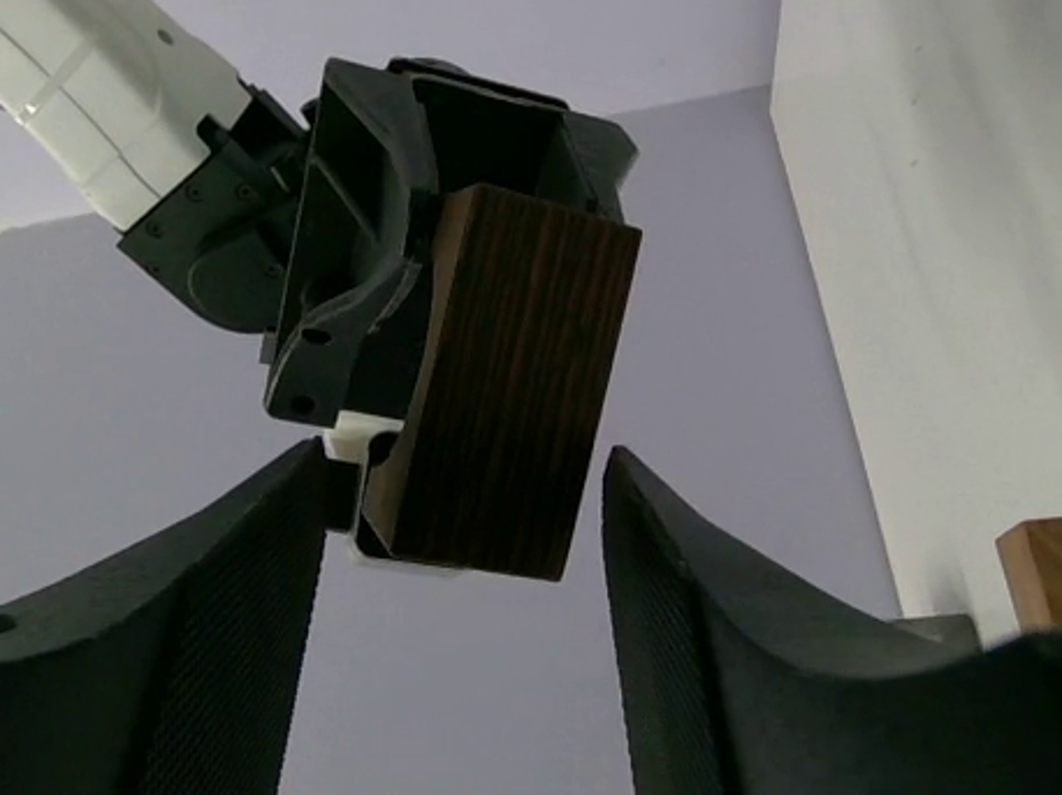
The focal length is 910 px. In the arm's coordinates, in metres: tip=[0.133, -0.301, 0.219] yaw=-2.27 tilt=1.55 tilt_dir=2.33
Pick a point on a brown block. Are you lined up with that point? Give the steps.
Brown block: pixel (478, 490)
Going straight down, the gripper lands at: (513, 452)
Gap right in the image ≈ -0.001 m
Gap up in the image ≈ 0.007 m (as if seen from straight overhead; perspective puts the point's pixel below the landing spot)
Image right, in the arm's axes = (cos(yaw), sin(yaw)) = (cos(-2.27), sin(-2.27)) = (-0.644, -0.765)
Image up, in the arm's axes = (-sin(yaw), cos(yaw)) = (0.765, -0.644)
Move = gap right × image right + gap up × image up = -0.001 × (-0.644, -0.765) + 0.007 × (0.765, -0.644) = (0.006, -0.004) m
Goal = tip + move = (0.133, -0.301) + (0.006, -0.004) = (0.139, -0.305) m
Length of the move = √(0.006² + (-0.004)²) = 0.007 m
Lined up (within 0.02 m)? 0.007 < 0.02, so yes
